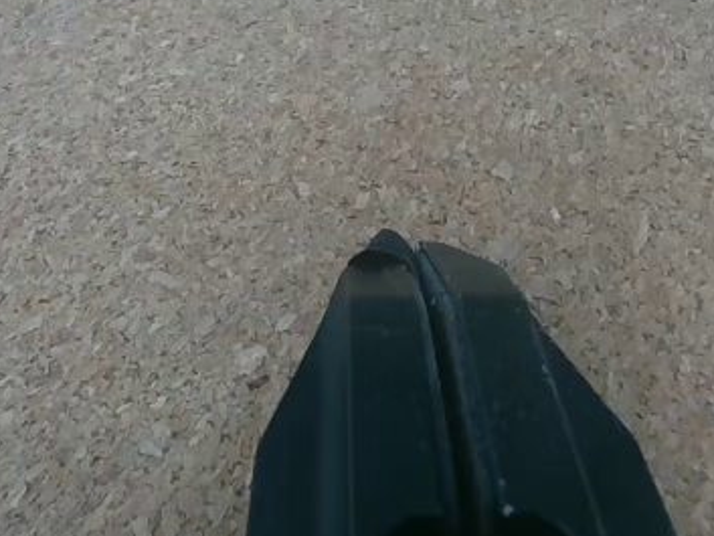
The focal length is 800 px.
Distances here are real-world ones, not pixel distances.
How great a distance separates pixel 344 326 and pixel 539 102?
7.0 cm

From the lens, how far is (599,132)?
126mm

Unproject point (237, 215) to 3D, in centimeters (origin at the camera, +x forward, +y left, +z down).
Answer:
(12.3, 1.8, -0.8)

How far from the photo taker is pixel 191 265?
0.117m

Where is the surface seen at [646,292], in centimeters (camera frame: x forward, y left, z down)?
(10.7, -3.9, 0.3)

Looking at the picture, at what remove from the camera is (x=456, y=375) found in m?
0.072

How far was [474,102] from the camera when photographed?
13.3cm

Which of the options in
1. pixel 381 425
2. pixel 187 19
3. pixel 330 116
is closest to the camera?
pixel 381 425

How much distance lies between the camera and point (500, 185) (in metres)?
0.121

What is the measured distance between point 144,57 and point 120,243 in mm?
47

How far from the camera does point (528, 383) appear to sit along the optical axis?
72 millimetres

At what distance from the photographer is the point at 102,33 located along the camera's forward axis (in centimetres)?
15.7

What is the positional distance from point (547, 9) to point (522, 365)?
9.6cm

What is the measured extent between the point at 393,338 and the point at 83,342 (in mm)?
53

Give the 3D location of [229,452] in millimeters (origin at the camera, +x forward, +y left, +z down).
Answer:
(99, 15, 22)

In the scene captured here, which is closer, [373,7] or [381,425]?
[381,425]

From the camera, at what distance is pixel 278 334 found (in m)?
0.108

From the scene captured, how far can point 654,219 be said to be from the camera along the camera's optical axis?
0.114m

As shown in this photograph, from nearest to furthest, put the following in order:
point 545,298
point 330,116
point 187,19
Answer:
point 545,298
point 330,116
point 187,19

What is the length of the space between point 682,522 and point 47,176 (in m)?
0.106

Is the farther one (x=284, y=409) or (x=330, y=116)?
(x=330, y=116)

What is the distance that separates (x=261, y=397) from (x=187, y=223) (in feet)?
0.110

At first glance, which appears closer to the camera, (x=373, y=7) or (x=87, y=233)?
(x=87, y=233)
